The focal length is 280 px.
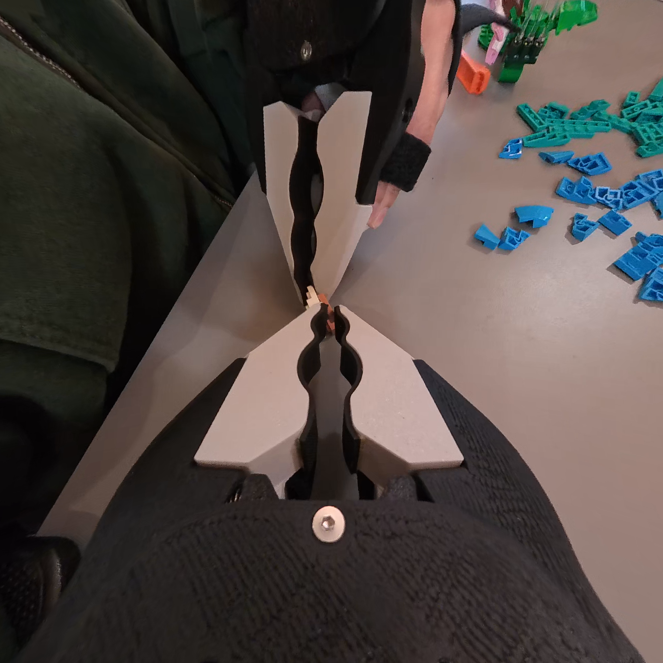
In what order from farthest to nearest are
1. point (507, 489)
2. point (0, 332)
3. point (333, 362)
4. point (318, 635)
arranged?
point (333, 362), point (0, 332), point (507, 489), point (318, 635)

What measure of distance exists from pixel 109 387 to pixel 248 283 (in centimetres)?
10.8

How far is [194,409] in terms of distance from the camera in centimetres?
7.8

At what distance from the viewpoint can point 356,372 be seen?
0.10 metres

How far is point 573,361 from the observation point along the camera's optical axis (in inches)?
6.11

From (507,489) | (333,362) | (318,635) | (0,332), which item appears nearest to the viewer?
(318,635)

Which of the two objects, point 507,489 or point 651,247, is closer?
point 507,489

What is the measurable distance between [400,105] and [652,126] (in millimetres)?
256

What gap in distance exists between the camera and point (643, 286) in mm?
167

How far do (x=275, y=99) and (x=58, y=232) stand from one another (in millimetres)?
116

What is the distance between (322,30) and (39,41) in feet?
0.43

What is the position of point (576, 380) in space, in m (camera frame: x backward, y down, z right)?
(-0.151, 0.027, 0.133)

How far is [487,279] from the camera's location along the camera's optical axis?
0.589 feet

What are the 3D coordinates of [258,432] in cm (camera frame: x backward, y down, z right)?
(-7.1, 2.6, -1.9)

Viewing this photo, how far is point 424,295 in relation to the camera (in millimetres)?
179

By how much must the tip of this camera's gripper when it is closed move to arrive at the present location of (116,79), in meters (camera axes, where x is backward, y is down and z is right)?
(-0.004, -0.129, -0.122)

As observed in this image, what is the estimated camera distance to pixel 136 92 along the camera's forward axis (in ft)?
0.55

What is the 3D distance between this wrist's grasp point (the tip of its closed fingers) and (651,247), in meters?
0.20

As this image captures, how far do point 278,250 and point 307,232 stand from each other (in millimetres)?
52

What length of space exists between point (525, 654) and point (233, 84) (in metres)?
0.31

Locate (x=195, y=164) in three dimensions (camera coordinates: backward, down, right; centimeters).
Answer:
(-21.2, -12.7, -10.4)

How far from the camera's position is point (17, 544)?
130 millimetres

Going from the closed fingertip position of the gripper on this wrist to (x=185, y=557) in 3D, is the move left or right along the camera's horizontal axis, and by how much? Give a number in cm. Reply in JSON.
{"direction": "left", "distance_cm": 2.4}

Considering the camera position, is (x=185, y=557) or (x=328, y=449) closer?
(x=185, y=557)

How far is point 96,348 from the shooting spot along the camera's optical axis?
0.14 metres

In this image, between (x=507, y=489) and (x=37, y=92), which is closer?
(x=507, y=489)

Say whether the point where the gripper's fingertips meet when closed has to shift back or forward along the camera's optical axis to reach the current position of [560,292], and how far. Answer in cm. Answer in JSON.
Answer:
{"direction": "forward", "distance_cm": 1.8}
